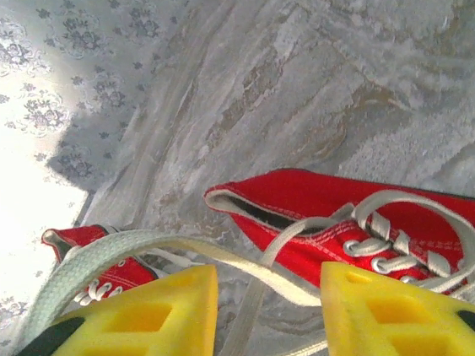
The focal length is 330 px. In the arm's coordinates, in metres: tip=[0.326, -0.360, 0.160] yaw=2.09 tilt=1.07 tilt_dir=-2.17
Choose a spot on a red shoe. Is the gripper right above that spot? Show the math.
Red shoe: at (415, 248)
Spot straight below the gripper: (414, 302)
Gap right in the picture ≈ 0.019 m
Gap up in the picture ≈ 0.020 m
Picture right, in the arm's axes = (cos(yaw), sin(yaw)) = (cos(2.09), sin(2.09)) = (-0.496, 0.868)
Picture up, in the arm's axes = (-sin(yaw), cos(yaw)) = (-0.868, -0.496)
Move = gap right × picture right + gap up × picture up = 0.019 × (-0.496, 0.868) + 0.020 × (-0.868, -0.496) = (-0.027, 0.007) m
New position = tip + move = (0.326, -0.360) + (-0.027, 0.007) = (0.299, -0.353) m
Length of the move = √((-0.027)² + 0.007²) = 0.028 m
Lined up (within 0.02 m)? 0.028 ≥ 0.02, so no
